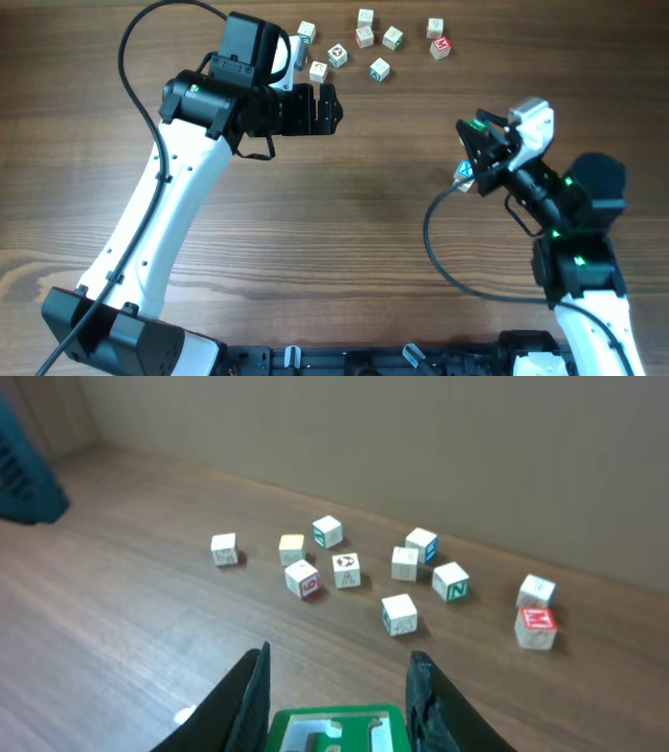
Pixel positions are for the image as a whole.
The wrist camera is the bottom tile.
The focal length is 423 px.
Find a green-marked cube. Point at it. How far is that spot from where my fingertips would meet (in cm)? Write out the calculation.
Where the fingertips would meet: at (339, 672), depth ≈ 9.5 cm
Green-marked cube: at (335, 731), depth ≈ 8.7 cm
Forward = object depth − fingertip depth = 8.7 − 9.5 = -0.8 cm
Right of the fingertips ≈ -0.1 cm
Down from the fingertips ≈ 0.9 cm
Distance = √(forward² + right² + down²) = √((-0.8)² + (-0.1)² + 0.9²) = 1.2 cm
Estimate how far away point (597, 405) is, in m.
0.424
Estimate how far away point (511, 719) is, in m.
0.370
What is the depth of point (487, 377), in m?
0.466
